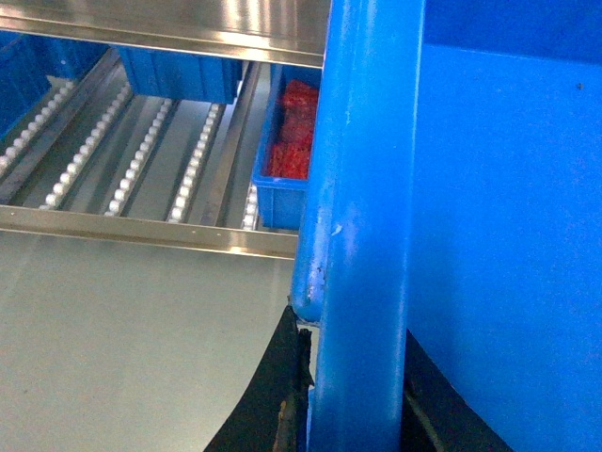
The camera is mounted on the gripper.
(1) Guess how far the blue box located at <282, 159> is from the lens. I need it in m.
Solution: ~0.936 m
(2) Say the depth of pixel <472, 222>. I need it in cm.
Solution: ~23.6 cm
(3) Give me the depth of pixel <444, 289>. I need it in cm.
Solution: ~22.3 cm
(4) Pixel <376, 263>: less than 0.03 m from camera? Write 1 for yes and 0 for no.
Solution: 0
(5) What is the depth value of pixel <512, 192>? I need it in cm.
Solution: ~24.3 cm
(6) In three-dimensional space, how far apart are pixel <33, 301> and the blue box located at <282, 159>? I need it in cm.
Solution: ~79.1 cm
